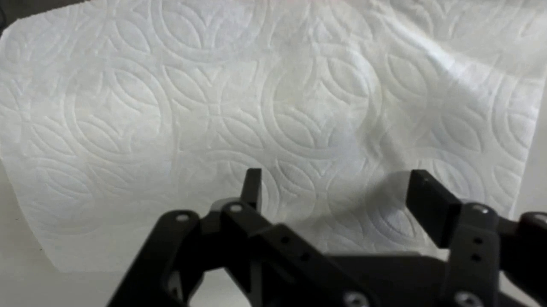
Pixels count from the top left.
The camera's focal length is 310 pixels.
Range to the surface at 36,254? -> 22.0 cm
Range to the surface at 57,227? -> 20.6 cm
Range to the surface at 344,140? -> 16.1 cm
